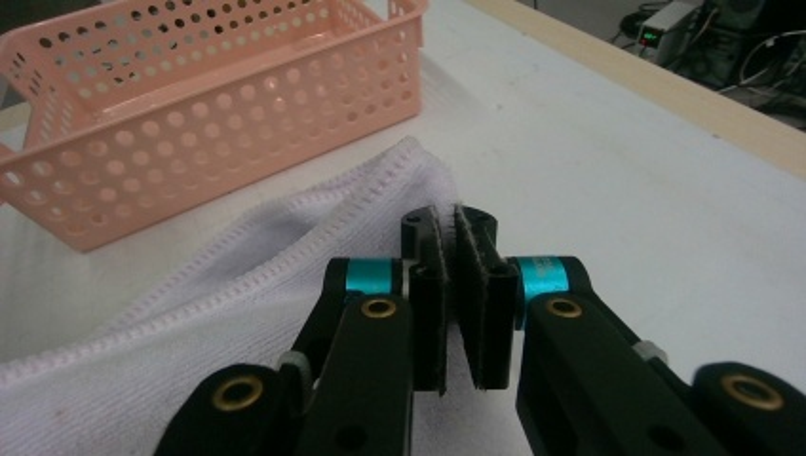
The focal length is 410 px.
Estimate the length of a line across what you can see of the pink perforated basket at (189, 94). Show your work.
Physical size ≈ 25.8 cm
Edges: (29, 125), (384, 125)
Size in the image = 384 − 29 = 355 px
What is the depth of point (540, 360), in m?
0.067
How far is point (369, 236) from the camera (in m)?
0.149
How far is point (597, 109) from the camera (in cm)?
31.2
